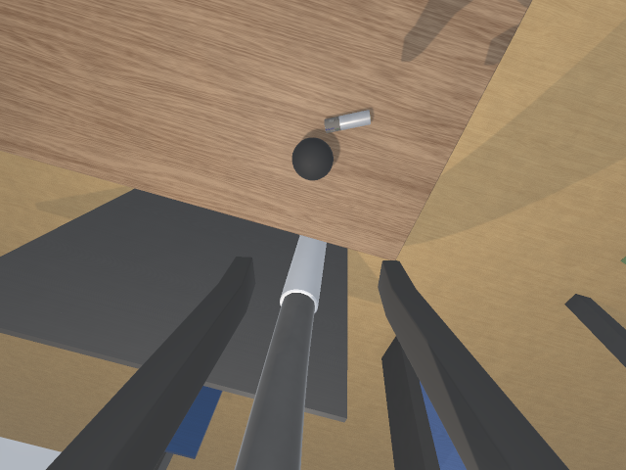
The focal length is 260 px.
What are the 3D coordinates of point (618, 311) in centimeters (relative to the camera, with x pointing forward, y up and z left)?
(130.2, -37.8, -150.3)

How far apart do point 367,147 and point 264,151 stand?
176mm

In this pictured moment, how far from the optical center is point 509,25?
344 mm

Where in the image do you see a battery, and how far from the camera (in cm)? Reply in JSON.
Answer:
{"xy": [347, 121], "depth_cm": 40.5}

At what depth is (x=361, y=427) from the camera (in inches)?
84.07

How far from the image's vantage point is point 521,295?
4.324 feet

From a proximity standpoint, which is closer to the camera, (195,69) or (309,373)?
(195,69)

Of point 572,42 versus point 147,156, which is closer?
point 147,156

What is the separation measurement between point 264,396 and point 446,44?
21.47 inches

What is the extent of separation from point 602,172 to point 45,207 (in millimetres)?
2520

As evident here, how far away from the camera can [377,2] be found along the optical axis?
1.140 feet

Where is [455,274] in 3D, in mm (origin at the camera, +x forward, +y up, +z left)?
(1302, -195, -700)

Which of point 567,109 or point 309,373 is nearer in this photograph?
point 309,373

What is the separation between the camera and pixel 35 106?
46.9cm

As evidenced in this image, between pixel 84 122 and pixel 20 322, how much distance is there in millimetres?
484

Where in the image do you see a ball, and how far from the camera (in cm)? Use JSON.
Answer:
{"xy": [312, 159], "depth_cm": 39.4}

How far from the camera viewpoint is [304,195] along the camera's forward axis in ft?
1.626

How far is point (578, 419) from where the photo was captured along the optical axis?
1763 millimetres

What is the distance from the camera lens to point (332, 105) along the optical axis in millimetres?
414
